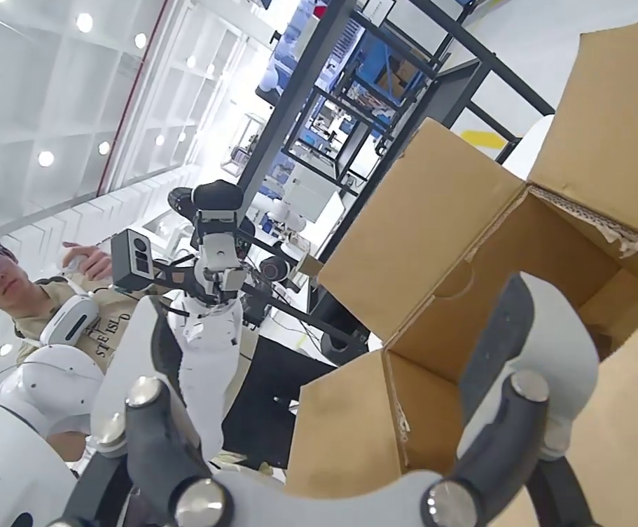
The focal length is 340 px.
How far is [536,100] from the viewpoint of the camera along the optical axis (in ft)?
2.462

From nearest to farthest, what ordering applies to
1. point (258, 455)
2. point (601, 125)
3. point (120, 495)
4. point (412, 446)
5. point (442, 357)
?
point (120, 495)
point (601, 125)
point (412, 446)
point (442, 357)
point (258, 455)

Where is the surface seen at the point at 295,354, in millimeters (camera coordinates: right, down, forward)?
(-95, 338, 1214)

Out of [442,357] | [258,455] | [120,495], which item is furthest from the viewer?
[258,455]

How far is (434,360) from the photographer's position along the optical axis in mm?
409

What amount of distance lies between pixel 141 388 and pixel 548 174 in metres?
0.317

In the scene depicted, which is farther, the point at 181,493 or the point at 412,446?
the point at 412,446

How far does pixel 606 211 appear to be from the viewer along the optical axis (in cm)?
20.7

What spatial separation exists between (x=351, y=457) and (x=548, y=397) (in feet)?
0.918

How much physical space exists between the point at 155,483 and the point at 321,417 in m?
0.328

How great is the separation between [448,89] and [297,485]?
1.010 meters

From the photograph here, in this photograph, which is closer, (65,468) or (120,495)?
(120,495)

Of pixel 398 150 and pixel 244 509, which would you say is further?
pixel 398 150

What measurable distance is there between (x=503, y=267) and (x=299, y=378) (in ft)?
3.148

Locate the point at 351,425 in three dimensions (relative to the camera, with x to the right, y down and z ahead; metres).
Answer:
(0.029, 0.163, 0.336)

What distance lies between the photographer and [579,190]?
23.3 centimetres

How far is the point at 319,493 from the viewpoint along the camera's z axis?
0.986ft

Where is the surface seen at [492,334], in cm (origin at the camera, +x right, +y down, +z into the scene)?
(4.8, 2.1, 9.3)

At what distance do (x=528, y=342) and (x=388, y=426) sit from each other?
26.4cm

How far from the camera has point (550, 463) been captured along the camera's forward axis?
0.254 ft

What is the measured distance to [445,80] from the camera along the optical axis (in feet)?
3.330

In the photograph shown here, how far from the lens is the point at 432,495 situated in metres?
0.063

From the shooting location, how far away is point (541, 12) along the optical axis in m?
2.128
